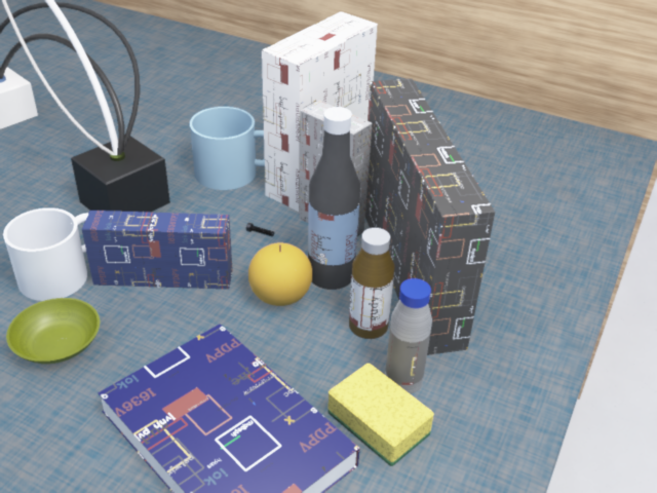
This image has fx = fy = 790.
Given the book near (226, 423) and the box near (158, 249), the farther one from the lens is the box.
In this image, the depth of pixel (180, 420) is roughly seventy-eight centimetres.
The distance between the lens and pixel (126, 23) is one hundred fifty-nine centimetres.
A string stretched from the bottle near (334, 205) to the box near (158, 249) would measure twenty-two centimetres.
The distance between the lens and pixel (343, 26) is one hundred six centimetres.
